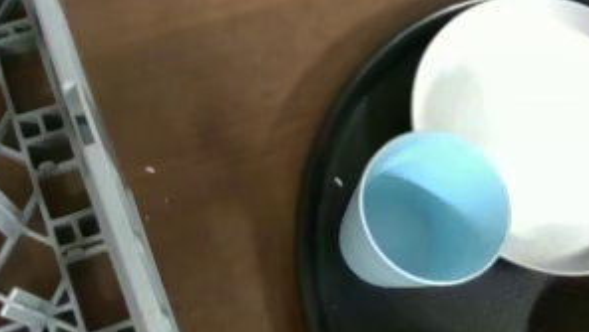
How far off is point <249, 144> from whoever took this picture? (in cm) No need to be exact. Tell me briefly.
The camera is 41 centimetres from point <249, 144>.
How far off is point <550, 329> from whoever took this picture? (in cm) No need to be exact. Tell me briefly.
The camera is 39 centimetres from point <550, 329>.
How far off is point <504, 96> from whoever took this picture? (in cm) No need to be exact. Tell me briefly.
The camera is 44 centimetres from point <504, 96>.
How far off is point <502, 116> from whoever took this picture? (in cm) No need to be exact. Tell me briefly.
The camera is 43 centimetres from point <502, 116>.
